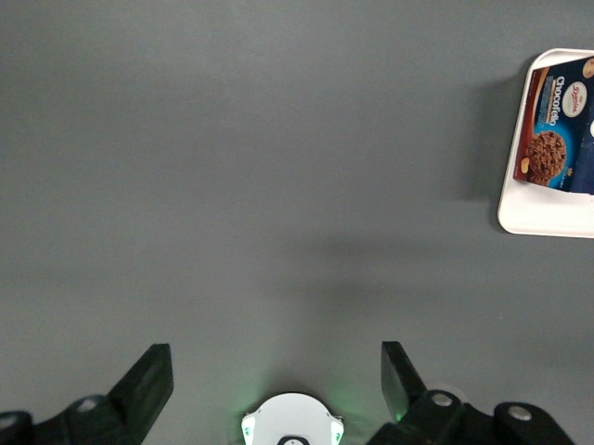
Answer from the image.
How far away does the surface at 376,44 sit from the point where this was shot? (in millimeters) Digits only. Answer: 499
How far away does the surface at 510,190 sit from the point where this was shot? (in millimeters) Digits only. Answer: 551
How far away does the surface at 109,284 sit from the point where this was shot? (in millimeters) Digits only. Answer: 602
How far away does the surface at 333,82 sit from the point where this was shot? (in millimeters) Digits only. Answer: 513
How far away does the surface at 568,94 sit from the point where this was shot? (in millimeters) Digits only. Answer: 443
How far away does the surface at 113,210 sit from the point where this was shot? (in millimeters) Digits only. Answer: 566
